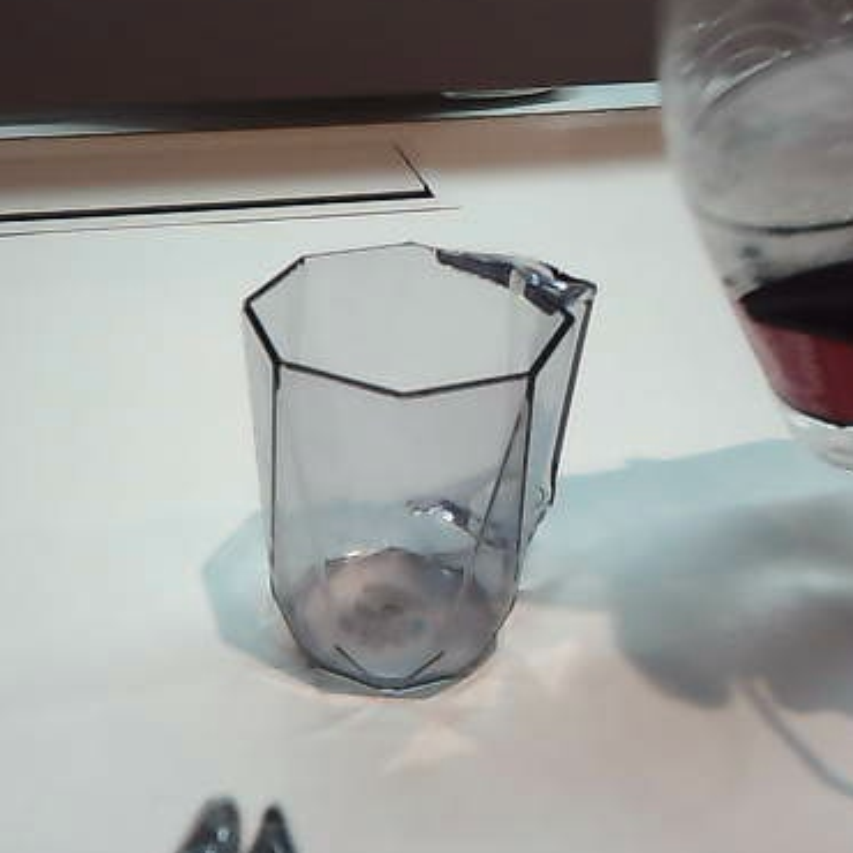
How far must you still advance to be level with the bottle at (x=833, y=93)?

17.5 centimeters

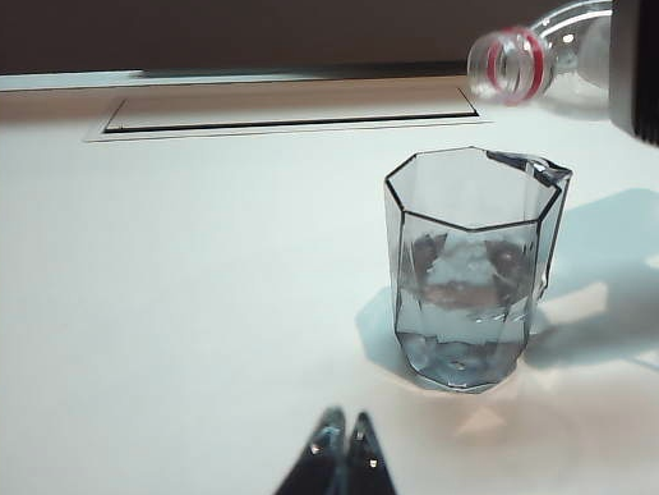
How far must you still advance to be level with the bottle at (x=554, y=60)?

20.7 centimeters

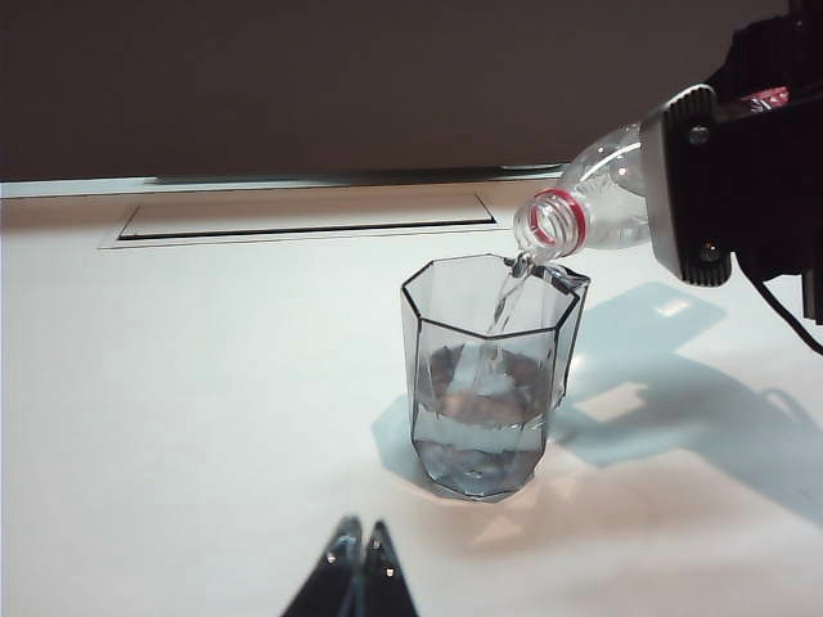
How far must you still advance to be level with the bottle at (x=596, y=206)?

20.9 centimeters

